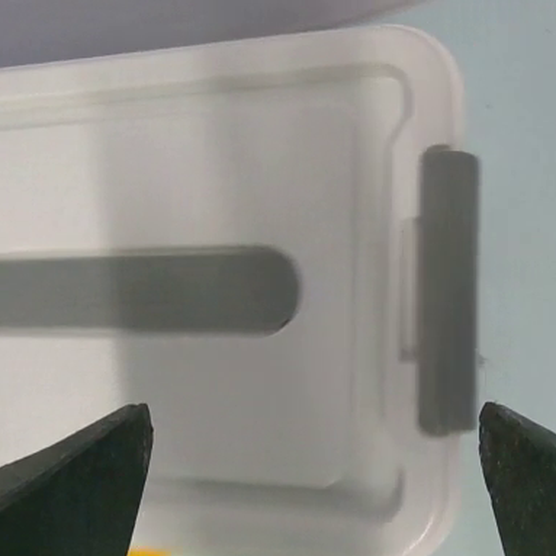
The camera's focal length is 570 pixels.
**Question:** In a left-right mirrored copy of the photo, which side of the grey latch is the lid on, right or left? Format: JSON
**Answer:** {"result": "right"}

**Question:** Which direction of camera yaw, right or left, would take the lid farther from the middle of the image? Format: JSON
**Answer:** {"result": "right"}

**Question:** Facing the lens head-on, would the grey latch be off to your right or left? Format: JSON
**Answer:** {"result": "left"}

